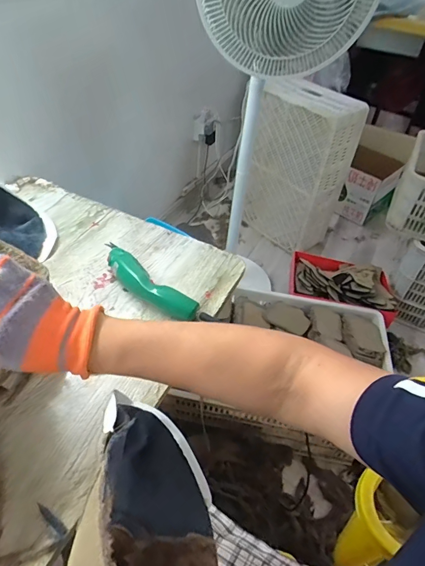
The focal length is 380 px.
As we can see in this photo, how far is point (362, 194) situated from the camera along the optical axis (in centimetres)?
180.3

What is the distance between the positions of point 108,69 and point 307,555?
1.478 metres

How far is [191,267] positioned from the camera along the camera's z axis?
75.0cm

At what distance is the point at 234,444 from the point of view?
1.004 meters

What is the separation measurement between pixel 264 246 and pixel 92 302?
1128mm

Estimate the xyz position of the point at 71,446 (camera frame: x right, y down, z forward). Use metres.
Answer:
(-0.181, 0.209, 0.485)

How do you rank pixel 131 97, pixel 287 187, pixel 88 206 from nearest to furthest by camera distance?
pixel 88 206 → pixel 131 97 → pixel 287 187

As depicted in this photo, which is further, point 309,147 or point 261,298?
point 309,147

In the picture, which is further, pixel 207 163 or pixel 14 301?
pixel 207 163

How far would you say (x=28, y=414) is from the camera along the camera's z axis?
1.671 ft

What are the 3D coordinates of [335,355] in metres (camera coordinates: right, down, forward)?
(0.112, 0.066, 0.344)

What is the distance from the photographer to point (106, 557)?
0.751ft

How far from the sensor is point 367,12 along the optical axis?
781mm

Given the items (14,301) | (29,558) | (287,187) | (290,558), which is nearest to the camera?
(14,301)

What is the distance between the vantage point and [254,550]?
461 millimetres

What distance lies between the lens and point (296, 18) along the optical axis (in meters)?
0.769

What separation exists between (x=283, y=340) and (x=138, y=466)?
0.193 m

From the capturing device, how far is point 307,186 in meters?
1.458

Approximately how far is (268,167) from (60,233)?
1.051 metres

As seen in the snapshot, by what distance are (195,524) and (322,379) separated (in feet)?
0.638

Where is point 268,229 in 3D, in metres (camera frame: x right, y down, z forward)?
(0.256, -0.245, 1.728)

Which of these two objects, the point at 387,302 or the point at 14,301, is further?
the point at 387,302

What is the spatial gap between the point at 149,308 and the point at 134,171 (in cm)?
103.2
